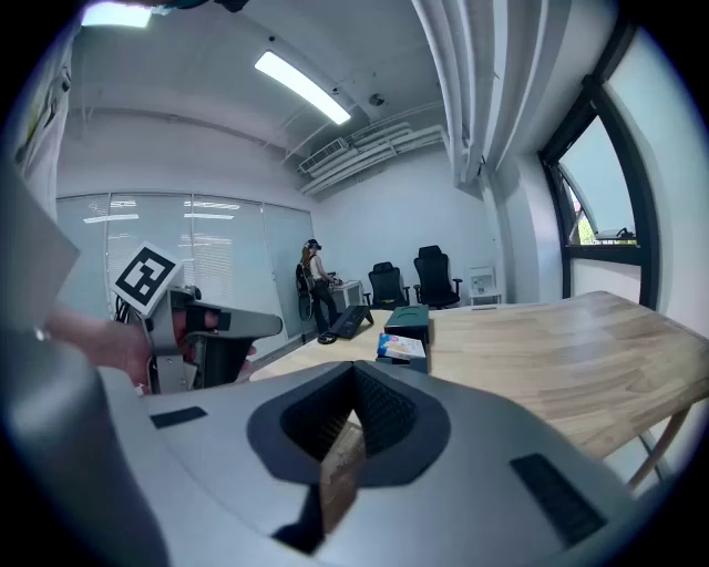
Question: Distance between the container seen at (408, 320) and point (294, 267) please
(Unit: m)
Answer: 2.76 m

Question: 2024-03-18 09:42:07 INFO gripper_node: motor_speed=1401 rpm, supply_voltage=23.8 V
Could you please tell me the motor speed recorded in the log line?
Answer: The recorded motor speed is 1401 rpm.

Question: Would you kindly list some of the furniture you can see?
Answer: A wooden table and two black office chairs.

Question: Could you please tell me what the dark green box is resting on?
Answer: The wooden table.

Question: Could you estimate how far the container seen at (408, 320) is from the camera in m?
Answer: 0.57 m

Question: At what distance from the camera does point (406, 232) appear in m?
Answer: 2.63 m

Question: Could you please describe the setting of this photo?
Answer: It is an office-like room with white walls, glass partitions and a wooden table.

